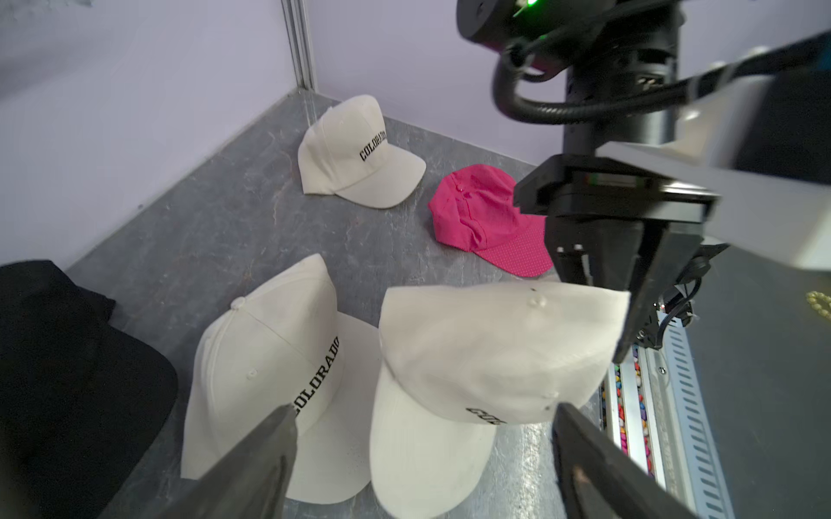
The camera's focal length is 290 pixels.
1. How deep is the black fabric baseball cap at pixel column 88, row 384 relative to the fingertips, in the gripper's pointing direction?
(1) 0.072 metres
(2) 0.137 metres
2
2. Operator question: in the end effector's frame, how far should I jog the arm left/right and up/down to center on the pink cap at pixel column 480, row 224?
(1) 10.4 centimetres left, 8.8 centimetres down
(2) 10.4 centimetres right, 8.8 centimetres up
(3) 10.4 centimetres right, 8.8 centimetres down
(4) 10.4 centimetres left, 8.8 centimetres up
3
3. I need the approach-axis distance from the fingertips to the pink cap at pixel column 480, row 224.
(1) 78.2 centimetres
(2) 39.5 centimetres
2
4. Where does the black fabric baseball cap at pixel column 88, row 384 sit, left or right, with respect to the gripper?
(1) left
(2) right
1
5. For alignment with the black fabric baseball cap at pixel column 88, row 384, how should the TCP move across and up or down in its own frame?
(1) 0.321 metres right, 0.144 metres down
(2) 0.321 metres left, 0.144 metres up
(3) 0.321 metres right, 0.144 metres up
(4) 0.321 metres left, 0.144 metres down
4
